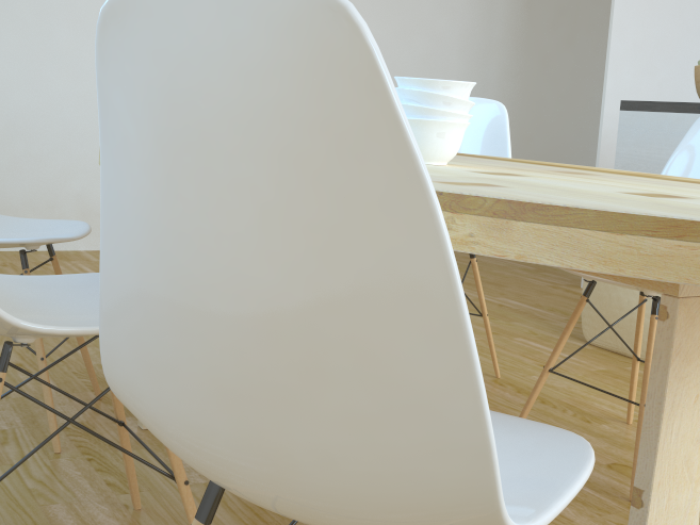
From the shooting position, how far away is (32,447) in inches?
85.3

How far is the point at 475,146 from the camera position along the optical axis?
3.10 meters

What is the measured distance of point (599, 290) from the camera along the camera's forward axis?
3629 mm

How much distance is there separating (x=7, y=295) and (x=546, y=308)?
10.4ft

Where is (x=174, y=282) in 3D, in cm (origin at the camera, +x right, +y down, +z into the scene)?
(-15, 2, 79)

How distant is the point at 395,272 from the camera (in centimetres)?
68

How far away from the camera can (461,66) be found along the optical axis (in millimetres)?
6022

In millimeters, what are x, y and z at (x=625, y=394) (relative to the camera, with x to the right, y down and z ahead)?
(867, 412, 3036)

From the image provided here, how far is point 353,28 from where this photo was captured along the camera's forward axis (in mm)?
624

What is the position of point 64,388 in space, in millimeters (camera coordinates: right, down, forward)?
(-788, 345, 2616)

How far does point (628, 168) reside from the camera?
367 centimetres

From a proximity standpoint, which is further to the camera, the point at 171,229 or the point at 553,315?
the point at 553,315

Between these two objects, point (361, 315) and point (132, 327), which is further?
point (132, 327)

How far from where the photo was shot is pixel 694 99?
17.1 ft

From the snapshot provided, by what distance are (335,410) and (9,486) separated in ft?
4.68

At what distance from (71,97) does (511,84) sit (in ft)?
9.68

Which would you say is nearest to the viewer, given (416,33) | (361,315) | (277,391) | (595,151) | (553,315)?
(361,315)

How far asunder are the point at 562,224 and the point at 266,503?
0.42m

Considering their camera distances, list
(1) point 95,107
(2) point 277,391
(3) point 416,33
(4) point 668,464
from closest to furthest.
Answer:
(2) point 277,391
(4) point 668,464
(1) point 95,107
(3) point 416,33

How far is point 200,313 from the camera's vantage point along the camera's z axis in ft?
2.57

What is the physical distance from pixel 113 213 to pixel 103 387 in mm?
1917

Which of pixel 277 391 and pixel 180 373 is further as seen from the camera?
pixel 180 373

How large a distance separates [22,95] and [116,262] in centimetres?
411
